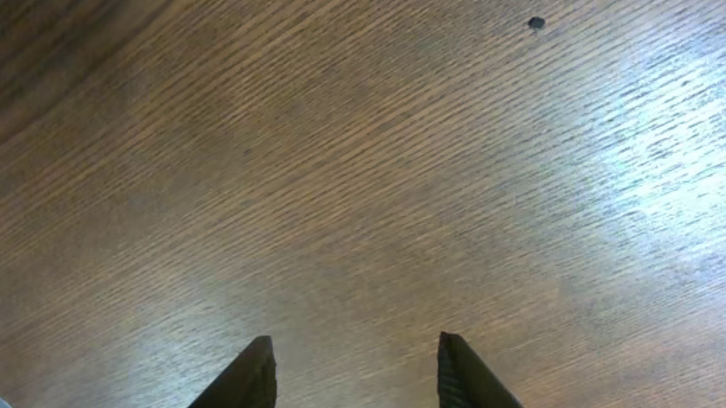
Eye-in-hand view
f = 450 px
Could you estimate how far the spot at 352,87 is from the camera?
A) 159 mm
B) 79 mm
A
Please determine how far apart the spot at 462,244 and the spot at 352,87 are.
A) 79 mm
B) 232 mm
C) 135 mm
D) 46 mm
A
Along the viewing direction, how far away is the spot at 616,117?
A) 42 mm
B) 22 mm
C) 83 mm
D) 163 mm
D
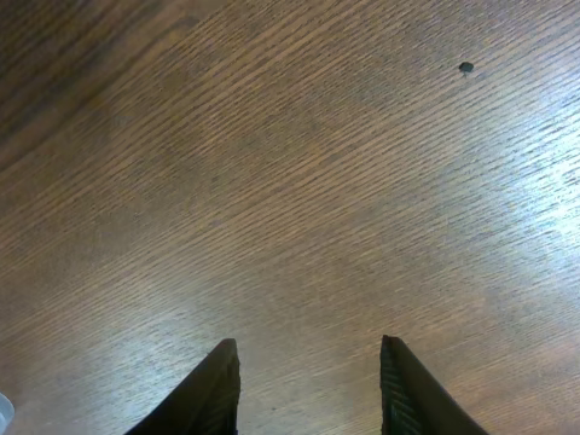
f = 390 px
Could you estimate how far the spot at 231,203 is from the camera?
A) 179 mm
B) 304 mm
A
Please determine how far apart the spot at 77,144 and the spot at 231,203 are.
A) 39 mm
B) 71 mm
B
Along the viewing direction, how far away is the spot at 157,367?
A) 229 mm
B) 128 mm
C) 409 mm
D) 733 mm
A
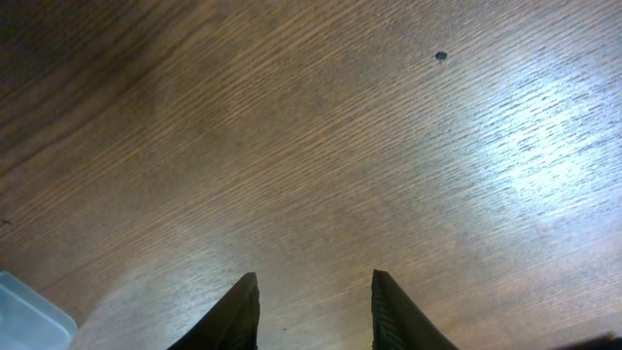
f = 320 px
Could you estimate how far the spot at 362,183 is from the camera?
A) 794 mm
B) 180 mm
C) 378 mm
B
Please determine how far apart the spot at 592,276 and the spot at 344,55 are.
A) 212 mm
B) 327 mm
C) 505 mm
A
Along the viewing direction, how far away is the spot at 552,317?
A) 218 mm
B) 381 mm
A
